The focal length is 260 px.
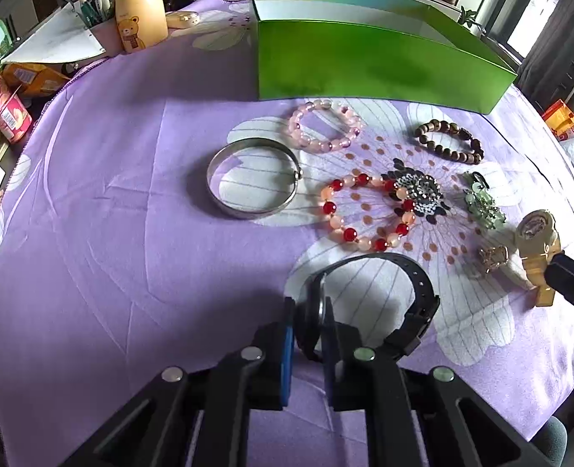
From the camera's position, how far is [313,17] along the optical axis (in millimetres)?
268

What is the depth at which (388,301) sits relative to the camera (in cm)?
13.1

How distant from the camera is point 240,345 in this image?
0.390 feet

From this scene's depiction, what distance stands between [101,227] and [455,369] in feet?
0.792

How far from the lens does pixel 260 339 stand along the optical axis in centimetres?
8.8

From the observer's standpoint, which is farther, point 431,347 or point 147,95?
point 147,95

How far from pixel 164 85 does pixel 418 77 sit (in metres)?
0.239

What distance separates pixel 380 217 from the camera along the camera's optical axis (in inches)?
6.00

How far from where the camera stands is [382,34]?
13.8 centimetres

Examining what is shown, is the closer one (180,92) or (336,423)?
(336,423)

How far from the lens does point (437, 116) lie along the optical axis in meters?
0.205

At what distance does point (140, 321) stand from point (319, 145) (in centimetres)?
15.6

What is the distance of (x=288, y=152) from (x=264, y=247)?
0.069 meters

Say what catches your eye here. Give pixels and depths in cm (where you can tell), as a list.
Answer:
- jade charm [484, 208]: 15.2 cm
- bear-printed bottle [138, 14]
- silver bangle [252, 181]
- black watch [394, 287]: 13.5 cm
- gold ring [493, 258]
- black brooch [421, 191]: 16.3 cm

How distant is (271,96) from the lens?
190 mm

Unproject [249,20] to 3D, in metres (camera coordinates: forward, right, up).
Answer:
(0.279, -0.062, 0.311)

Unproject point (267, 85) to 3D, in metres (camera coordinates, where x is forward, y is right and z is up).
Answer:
(0.179, -0.017, 0.116)

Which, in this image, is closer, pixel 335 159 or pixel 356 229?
pixel 356 229
